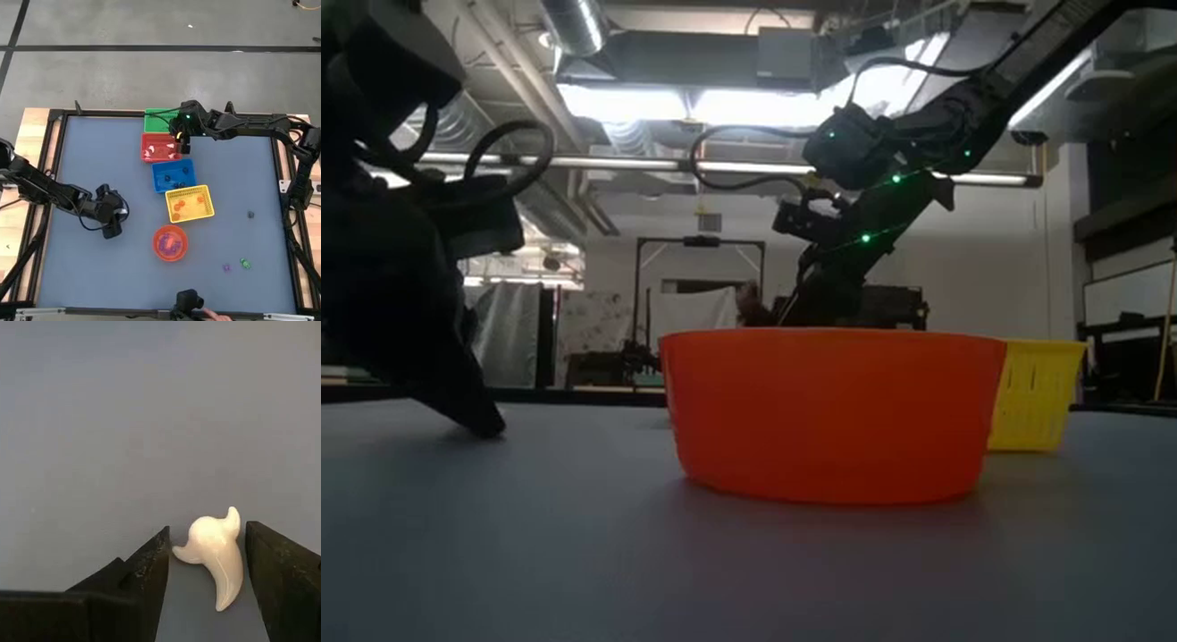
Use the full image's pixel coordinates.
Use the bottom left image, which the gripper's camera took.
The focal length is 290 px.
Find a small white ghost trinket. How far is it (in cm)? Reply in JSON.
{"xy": [214, 555], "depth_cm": 10.5}
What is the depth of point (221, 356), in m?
0.14
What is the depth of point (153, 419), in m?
0.12
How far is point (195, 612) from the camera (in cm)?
10.3
